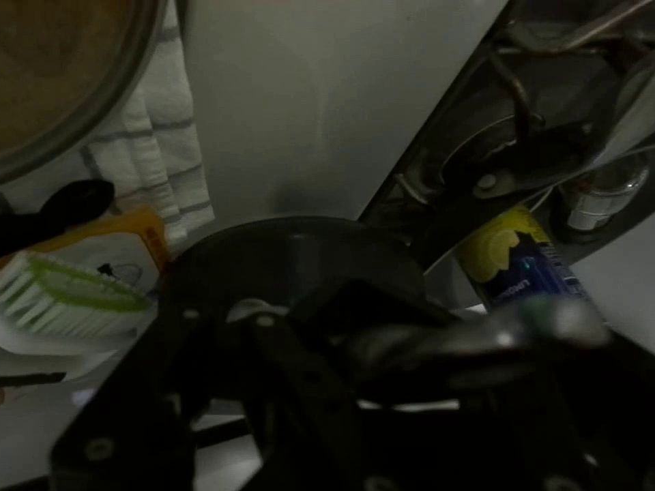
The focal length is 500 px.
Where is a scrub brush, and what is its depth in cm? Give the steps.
Position in the image: (50, 307)
Edges: (45, 354), (73, 265)
Span in pixels = √((73 − 45)² + (354 − 265)²) = 93 px
True span ≈ 3.8 cm
Depth = focal length × true span / span in pixels = 500 × 3.8 / 93 = 20.4 cm
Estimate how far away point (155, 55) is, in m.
0.162
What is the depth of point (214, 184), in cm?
30.2
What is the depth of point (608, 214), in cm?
33.5
